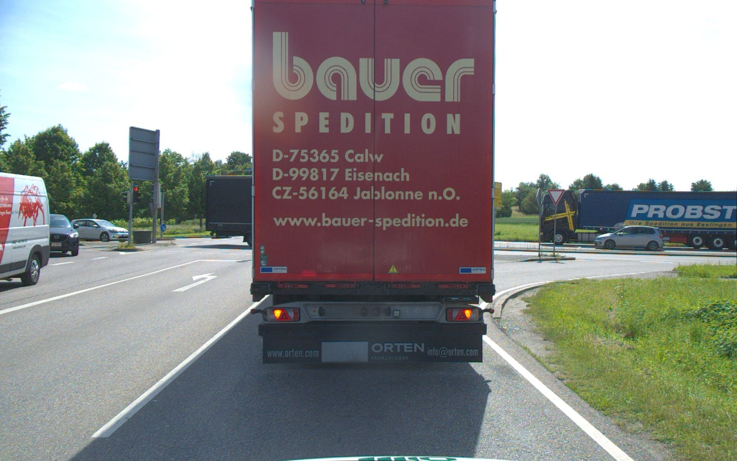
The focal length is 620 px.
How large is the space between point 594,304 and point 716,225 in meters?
35.4

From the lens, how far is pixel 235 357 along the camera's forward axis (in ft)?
22.5

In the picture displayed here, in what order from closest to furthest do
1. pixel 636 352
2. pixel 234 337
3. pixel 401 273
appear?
pixel 401 273
pixel 636 352
pixel 234 337

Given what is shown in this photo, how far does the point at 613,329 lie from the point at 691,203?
37712 millimetres

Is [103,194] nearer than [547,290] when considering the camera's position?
No

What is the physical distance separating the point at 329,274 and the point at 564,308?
24.2 ft

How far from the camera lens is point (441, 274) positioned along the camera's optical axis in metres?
6.46

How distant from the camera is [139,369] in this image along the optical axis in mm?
6452

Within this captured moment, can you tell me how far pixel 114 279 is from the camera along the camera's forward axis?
16125 mm

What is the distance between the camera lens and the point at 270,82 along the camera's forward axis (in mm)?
6401

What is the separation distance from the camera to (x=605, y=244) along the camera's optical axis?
41.9m

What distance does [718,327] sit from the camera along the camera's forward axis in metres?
10.4

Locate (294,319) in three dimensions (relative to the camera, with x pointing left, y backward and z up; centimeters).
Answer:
(85, -664, -94)

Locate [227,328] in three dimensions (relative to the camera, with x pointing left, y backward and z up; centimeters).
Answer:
(214, -905, -141)

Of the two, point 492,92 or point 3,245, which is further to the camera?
point 3,245

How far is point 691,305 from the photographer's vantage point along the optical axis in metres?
11.7

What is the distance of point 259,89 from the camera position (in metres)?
6.41

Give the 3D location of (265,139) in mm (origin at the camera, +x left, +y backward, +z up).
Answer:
(1121, -6384, 857)

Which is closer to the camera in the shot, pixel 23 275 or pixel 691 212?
pixel 23 275

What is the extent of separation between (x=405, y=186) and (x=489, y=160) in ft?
3.04

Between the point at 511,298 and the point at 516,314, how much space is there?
1823mm

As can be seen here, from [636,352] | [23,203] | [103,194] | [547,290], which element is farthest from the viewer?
[103,194]

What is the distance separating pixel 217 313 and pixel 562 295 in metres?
8.10
